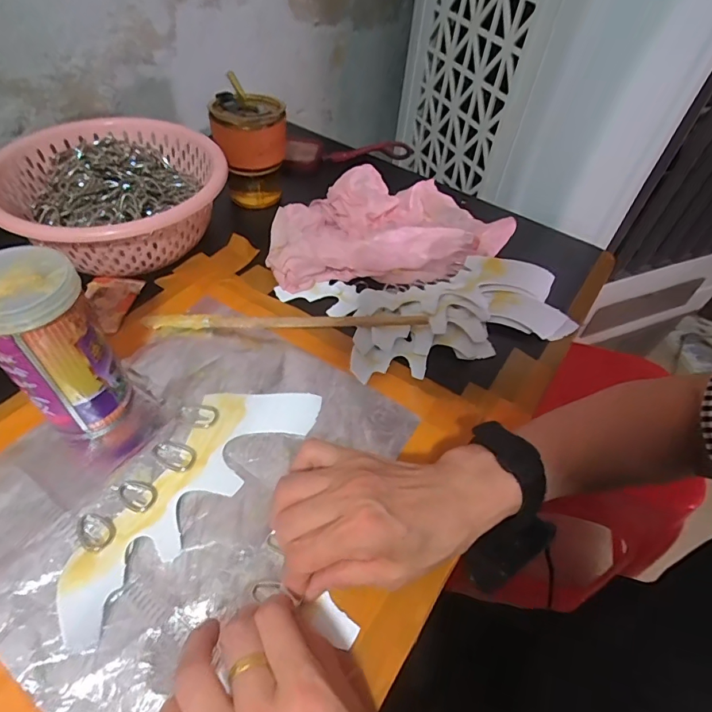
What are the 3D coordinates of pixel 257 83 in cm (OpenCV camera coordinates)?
(-14.7, -40.8, 67.0)

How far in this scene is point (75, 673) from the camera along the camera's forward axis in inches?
10.05

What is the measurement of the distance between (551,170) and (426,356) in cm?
44.8

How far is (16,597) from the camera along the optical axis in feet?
0.901

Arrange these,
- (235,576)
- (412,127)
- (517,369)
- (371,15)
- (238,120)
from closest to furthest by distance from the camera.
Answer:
(235,576) < (517,369) < (238,120) < (371,15) < (412,127)

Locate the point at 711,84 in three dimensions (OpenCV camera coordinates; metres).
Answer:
(0.450, -0.344, 0.573)

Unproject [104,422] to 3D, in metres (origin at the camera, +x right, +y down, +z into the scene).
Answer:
(-0.196, 0.052, 0.352)

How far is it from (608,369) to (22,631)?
0.782 m

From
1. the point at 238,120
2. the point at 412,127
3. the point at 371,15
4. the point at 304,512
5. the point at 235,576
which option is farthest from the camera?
the point at 412,127

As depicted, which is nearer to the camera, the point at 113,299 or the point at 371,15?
the point at 113,299

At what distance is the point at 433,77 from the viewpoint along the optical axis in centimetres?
71.7

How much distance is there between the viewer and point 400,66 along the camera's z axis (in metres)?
0.789

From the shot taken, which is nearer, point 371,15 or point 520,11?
point 520,11

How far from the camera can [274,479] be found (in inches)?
13.45

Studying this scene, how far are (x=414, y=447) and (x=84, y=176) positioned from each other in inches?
17.65

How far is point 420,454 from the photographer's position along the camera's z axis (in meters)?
0.365

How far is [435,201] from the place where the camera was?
1.782 ft

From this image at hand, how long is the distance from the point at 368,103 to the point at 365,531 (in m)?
0.784

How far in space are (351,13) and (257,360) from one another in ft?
2.048

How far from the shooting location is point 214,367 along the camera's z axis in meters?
0.397

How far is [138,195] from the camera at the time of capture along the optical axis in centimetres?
48.8

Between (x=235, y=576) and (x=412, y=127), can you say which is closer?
(x=235, y=576)

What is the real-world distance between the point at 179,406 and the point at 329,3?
2.184ft
